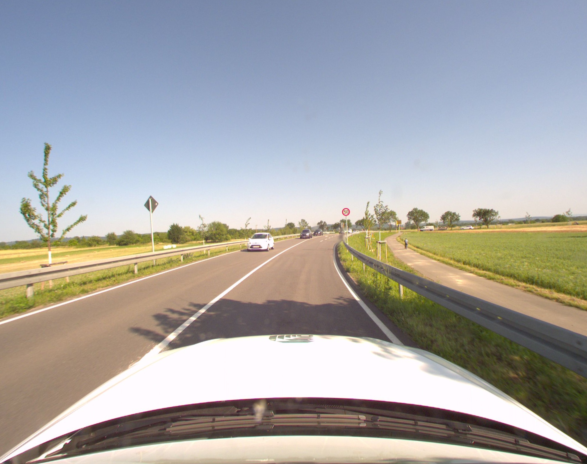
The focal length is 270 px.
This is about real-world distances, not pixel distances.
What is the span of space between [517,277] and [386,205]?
27.6 feet

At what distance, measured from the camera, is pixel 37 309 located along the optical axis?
5.38m

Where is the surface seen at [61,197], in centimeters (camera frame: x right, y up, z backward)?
(-840, 123, -970)

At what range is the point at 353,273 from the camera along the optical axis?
966 cm

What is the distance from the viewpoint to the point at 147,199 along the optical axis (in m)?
12.3

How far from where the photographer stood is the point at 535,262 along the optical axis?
1916 centimetres

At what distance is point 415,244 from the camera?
47.6 metres

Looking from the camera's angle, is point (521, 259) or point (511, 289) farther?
point (521, 259)

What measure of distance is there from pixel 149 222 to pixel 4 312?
7.47 m

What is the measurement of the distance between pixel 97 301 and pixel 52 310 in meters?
0.81

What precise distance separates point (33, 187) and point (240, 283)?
7.69 meters

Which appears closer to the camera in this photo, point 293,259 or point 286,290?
point 286,290

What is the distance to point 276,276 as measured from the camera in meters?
9.20

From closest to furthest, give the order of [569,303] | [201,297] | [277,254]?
1. [201,297]
2. [569,303]
3. [277,254]

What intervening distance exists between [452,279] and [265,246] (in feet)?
42.2

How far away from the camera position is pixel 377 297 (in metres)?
6.05

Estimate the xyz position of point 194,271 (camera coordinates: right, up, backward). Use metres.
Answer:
(-3.88, -1.53, -10.58)

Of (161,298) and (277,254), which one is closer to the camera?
(161,298)

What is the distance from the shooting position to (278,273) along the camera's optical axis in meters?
9.89

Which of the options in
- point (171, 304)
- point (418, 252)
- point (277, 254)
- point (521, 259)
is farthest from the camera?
point (418, 252)

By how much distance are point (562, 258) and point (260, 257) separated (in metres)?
22.1

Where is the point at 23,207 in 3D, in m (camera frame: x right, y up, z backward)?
(-8.85, 0.78, -8.73)

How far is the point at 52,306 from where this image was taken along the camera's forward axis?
18.4ft
